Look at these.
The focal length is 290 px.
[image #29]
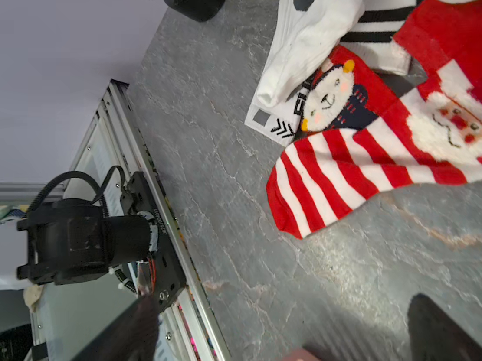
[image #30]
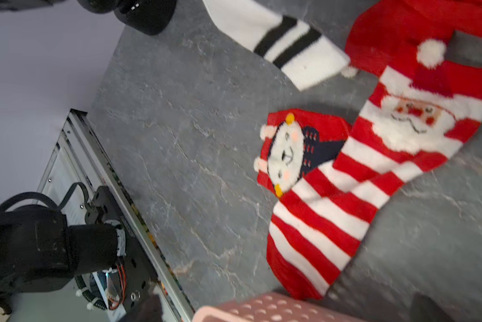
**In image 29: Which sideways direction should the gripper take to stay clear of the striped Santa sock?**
left

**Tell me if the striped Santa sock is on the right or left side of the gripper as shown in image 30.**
right

